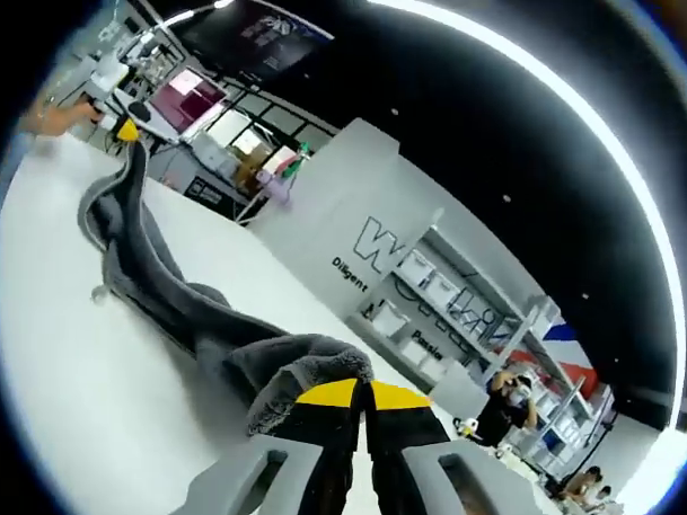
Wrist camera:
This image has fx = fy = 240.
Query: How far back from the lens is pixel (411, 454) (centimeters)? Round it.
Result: ~6 centimeters
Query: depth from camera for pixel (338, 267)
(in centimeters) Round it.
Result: ~283 centimeters
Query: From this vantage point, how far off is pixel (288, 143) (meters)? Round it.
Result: ~3.77 meters
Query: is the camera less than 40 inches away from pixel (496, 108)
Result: no
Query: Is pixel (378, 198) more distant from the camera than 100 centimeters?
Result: yes
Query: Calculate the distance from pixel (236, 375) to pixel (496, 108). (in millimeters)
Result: ~2275 millimeters
